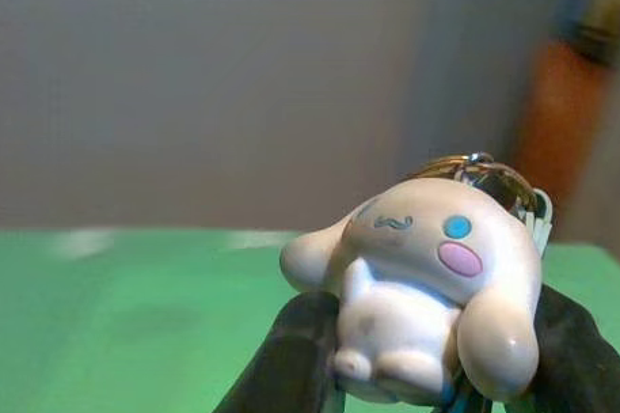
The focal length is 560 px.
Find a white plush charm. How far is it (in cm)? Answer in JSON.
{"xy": [430, 266], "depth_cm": 8.9}
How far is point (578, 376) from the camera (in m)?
0.071
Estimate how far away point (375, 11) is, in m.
0.901
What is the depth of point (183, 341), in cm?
35.0
